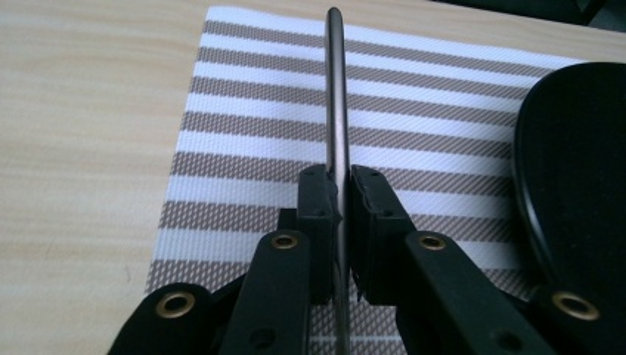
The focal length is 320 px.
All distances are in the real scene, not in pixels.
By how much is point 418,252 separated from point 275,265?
0.031m

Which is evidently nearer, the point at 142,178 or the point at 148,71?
the point at 142,178

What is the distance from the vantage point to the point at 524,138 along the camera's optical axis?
133 millimetres

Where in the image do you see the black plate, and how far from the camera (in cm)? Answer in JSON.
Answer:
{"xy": [576, 169], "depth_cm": 15.0}

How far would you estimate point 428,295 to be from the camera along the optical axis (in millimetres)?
60

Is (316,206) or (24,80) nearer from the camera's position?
(316,206)

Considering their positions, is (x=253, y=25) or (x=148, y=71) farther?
(x=253, y=25)

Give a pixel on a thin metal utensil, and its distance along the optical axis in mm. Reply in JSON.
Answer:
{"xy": [337, 89], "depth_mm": 113}

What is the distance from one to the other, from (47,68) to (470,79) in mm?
222

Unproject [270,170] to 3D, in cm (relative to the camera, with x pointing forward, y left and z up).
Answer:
(13.7, 1.8, 0.3)

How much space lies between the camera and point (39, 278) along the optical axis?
10.2 centimetres

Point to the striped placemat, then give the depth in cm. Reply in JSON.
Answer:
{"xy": [244, 111], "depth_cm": 15.1}

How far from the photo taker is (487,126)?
0.567 feet

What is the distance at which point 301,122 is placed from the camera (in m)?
0.153

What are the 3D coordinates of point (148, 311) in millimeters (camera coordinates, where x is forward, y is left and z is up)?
(56, 29, -24)

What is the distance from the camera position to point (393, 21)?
0.695 feet

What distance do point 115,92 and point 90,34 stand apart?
0.144ft

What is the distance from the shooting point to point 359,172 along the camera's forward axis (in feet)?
0.325

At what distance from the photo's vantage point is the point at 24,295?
3.92 inches

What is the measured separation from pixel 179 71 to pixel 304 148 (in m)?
0.075
